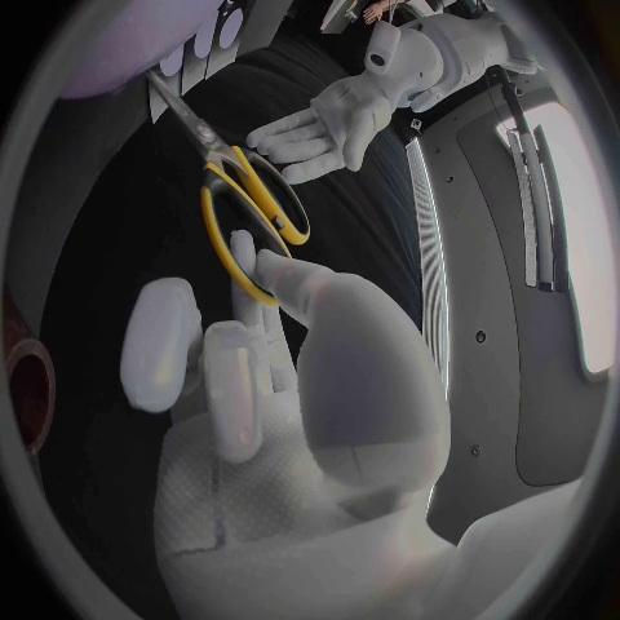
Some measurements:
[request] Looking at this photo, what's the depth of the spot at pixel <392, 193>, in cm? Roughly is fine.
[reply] Around 130 centimeters.
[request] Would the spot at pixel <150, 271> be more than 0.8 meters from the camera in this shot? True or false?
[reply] False.
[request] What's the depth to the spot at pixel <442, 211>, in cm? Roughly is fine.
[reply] Around 133 centimeters.
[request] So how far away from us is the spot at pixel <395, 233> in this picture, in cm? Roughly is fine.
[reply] Around 121 centimeters.
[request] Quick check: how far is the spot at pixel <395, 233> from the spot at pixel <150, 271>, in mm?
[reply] Around 1482 millimeters.
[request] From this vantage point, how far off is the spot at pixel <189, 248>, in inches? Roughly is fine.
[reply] Around 18 inches.
